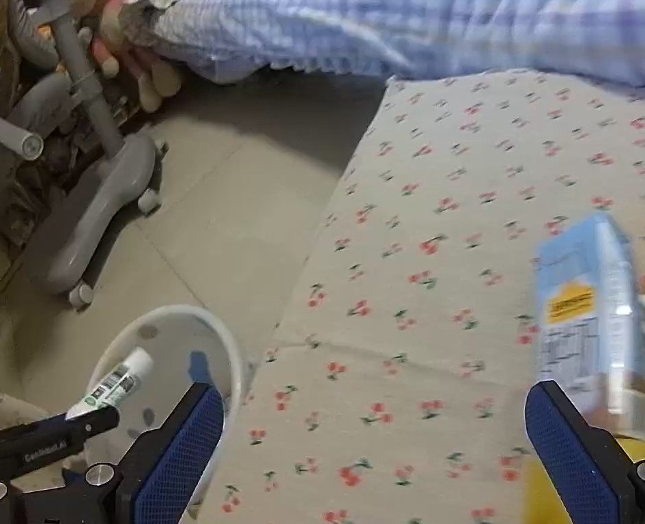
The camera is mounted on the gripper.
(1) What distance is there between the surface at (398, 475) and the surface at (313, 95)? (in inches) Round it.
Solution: 43in.
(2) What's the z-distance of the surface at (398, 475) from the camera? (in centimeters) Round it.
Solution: 20cm.
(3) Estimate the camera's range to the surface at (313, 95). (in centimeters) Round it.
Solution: 114cm.
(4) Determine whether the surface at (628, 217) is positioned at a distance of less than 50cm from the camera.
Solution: Yes.
